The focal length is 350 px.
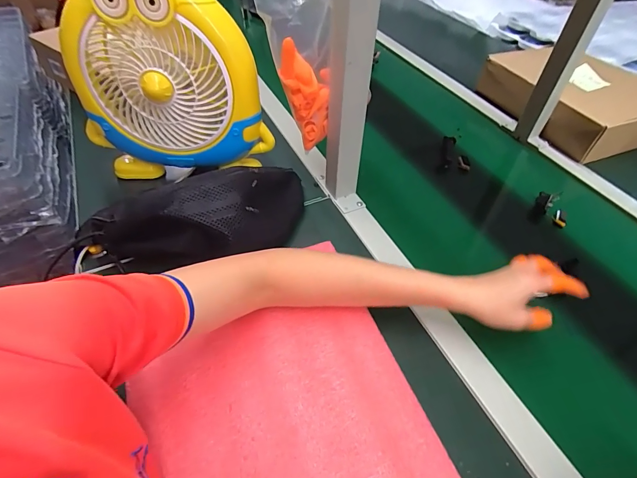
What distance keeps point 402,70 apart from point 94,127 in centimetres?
72.8

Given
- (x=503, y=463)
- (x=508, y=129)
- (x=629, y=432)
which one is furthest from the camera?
(x=508, y=129)

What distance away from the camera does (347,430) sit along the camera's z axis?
1.080 feet

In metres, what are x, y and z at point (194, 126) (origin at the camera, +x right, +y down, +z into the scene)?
(-0.173, -0.159, 0.512)

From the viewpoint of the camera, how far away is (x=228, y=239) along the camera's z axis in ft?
1.435

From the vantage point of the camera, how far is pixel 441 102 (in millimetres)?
839

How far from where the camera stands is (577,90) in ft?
2.254

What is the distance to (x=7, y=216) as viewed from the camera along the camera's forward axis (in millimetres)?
501

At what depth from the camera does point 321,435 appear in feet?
1.078

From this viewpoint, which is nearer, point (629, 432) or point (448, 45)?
point (629, 432)

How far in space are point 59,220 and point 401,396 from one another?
0.528 metres

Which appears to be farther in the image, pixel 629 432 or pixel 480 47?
pixel 480 47

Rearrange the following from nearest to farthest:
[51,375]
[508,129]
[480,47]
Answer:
[51,375]
[508,129]
[480,47]

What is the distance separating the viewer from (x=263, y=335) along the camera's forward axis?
39.1 centimetres

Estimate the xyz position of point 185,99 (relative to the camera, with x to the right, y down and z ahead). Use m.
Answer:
(-0.176, -0.187, 0.487)

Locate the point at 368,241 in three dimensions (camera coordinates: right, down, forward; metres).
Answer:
(0.075, 0.004, 0.511)

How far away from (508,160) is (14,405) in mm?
824

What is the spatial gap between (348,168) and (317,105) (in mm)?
105

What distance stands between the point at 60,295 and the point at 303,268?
201 millimetres

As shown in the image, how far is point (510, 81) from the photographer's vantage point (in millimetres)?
737

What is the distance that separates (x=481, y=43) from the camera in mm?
1159

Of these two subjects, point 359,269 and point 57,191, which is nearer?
point 359,269

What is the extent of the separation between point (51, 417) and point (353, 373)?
252mm
